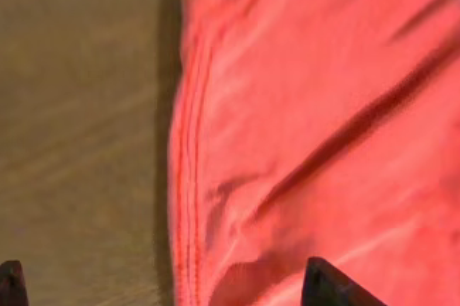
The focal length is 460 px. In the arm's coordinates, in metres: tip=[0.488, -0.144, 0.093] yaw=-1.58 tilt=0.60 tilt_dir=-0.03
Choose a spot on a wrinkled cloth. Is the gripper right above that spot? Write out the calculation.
Wrinkled cloth: pixel (395, 135)
Going straight down, the gripper lands at: (163, 236)
Gap right in the picture ≈ 0.099 m
Gap up in the picture ≈ 0.042 m
Picture right, in the arm's axes = (cos(yaw), sin(yaw)) = (cos(-1.58), sin(-1.58)) = (-0.009, -1.000)
Picture up, in the arm's axes = (-sin(yaw), cos(yaw)) = (1.000, -0.009)
Move = gap right × picture right + gap up × picture up = 0.099 × (-0.009, -1.000) + 0.042 × (1.000, -0.009) = (0.041, -0.099) m
Goal = tip + move = (0.488, -0.144) + (0.041, -0.099) = (0.529, -0.243) m
Length of the move = √(0.041² + (-0.099)²) = 0.107 m
Lined up (within 0.02 m)? 0.107 ≥ 0.02, so no
